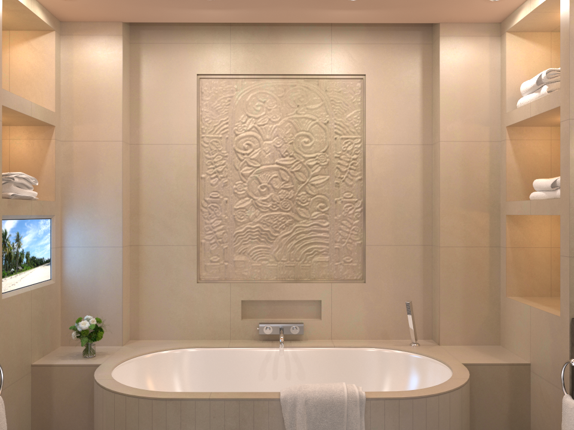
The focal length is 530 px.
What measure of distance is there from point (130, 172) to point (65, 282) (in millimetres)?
779

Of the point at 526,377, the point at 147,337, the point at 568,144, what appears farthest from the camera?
the point at 147,337

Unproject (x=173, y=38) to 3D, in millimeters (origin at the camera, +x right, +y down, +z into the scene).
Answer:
(-720, -1117, 3343)

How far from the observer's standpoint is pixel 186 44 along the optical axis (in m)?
3.34

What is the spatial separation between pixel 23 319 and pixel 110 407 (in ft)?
2.36

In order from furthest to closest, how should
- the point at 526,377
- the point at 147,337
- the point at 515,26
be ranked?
1. the point at 147,337
2. the point at 515,26
3. the point at 526,377

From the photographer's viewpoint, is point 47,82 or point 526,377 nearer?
point 526,377

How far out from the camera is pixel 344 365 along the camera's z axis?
125 inches

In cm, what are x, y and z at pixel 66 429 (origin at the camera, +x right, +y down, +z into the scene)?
(-117, 114, 281)

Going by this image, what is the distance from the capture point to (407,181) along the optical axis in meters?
3.37

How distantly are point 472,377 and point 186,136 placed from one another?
2184 mm

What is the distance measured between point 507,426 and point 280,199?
1.82 metres

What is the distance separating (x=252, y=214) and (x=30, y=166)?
4.41 feet

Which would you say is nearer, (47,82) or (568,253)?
(568,253)

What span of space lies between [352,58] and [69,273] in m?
2.20

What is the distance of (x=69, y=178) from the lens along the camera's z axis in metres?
3.18

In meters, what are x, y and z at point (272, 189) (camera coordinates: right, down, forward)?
(-0.09, -0.17, 3.39)

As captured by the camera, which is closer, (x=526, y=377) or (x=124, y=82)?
(x=526, y=377)

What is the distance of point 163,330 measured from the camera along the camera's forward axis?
11.0 feet

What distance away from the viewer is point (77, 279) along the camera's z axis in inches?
125

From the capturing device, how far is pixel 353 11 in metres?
3.04

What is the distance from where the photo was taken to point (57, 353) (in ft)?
9.89

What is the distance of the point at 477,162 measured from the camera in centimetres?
323
